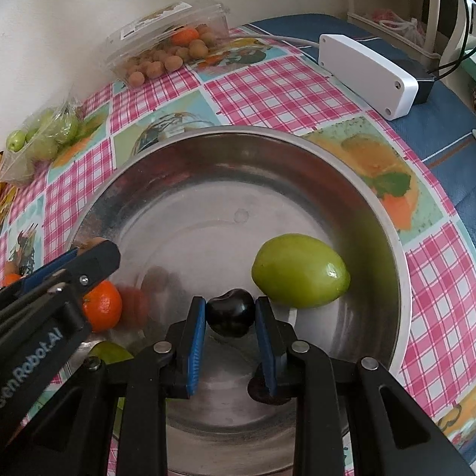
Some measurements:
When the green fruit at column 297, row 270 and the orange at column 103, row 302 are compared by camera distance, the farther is the orange.
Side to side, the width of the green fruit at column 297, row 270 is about 4 cm.
